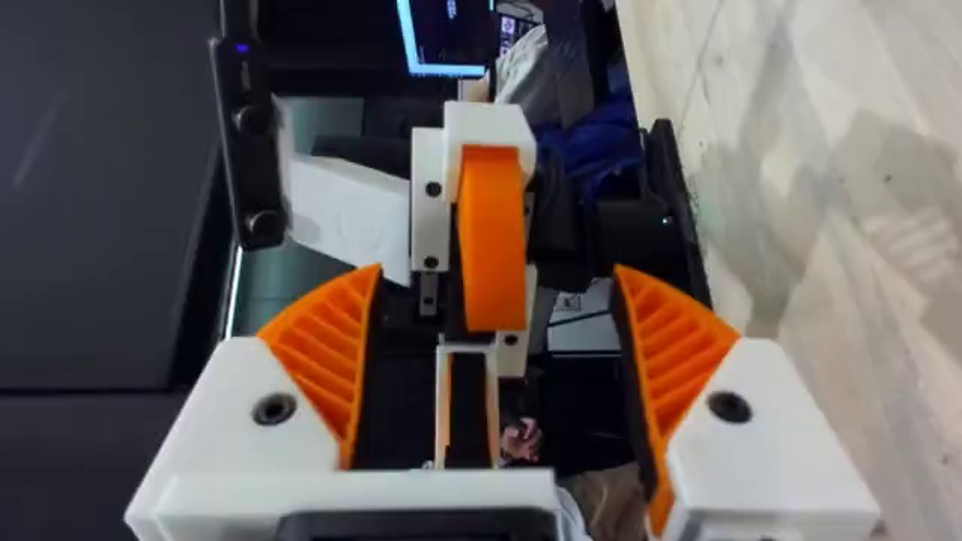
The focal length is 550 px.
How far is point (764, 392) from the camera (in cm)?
11.2
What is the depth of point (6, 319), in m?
2.096
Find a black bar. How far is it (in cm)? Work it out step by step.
Pixel: (248, 143)
Endpoints: (221, 127), (276, 120)
Apparent span = √((276 - 221)² + (127 - 120)²) = 55 px
True span ≈ 2.9 cm
Depth = focal length · true span / apparent span = 550 · 2.9 / 55 = 29.0 cm
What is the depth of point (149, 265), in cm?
222.5
